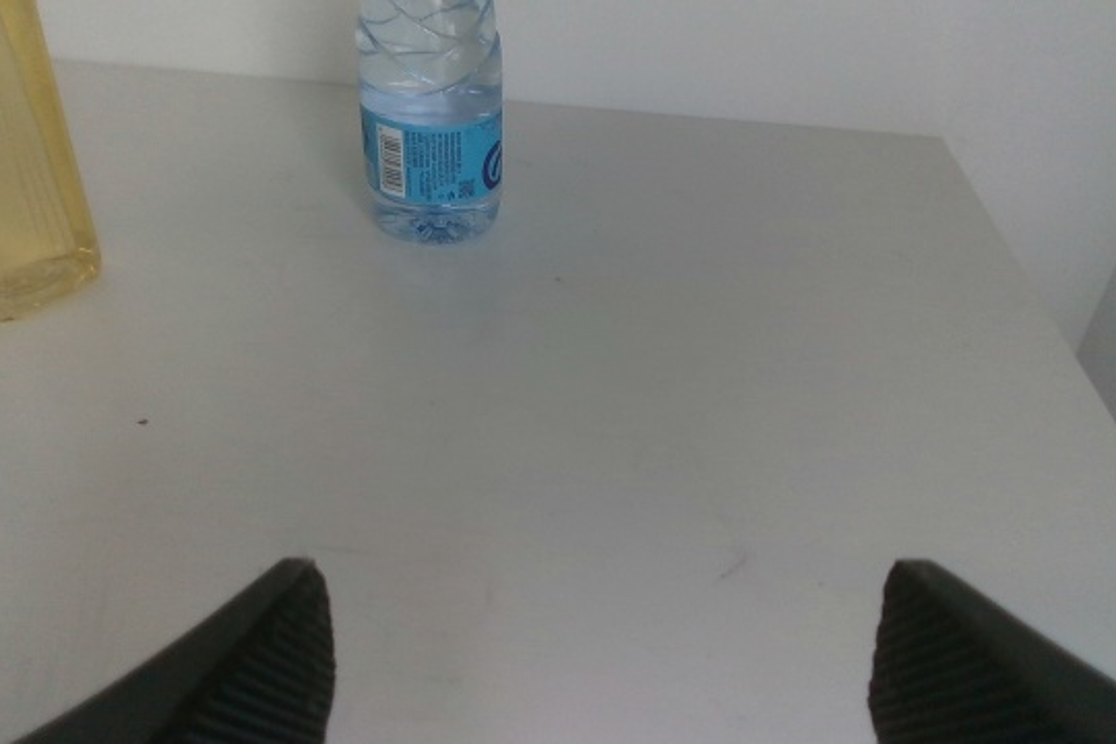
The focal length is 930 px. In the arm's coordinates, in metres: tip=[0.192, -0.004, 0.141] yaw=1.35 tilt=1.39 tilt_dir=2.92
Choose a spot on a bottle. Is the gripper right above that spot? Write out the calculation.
Bottle: at (428, 40)
Where the gripper would land: below the image
Gap right in the image: about -0.064 m
Gap up in the image: about 0.334 m
Image right, in the arm's axes = (cos(yaw), sin(yaw)) = (cos(1.35), sin(1.35)) = (0.219, 0.976)
Image up, in the arm's axes = (-sin(yaw), cos(yaw)) = (-0.976, 0.219)
Move = gap right * image right + gap up * image up = -0.064 * (0.219, 0.976) + 0.334 * (-0.976, 0.219) = (-0.340, 0.011) m
Target = tip + move = (0.192, -0.004) + (-0.340, 0.011) = (-0.148, 0.007) m
Distance to move = sqrt((-0.340)^2 + 0.011^2) = 0.340 m
Lined up (within 0.02 m)? 0.340 >= 0.02, so no
